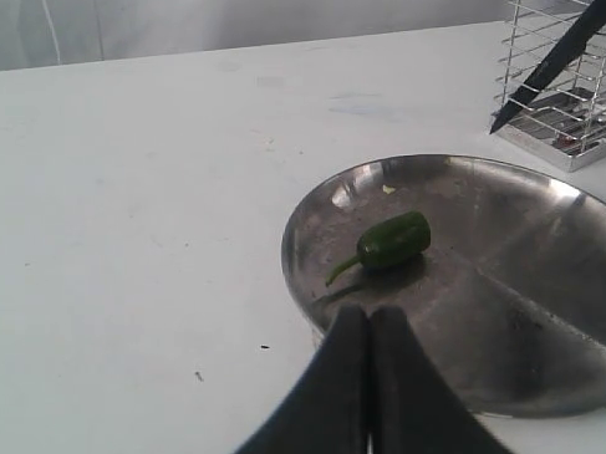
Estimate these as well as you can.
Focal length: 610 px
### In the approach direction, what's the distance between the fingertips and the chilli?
It's 25.4 centimetres.

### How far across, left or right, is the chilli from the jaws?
From here, 2.0 centimetres to the right.

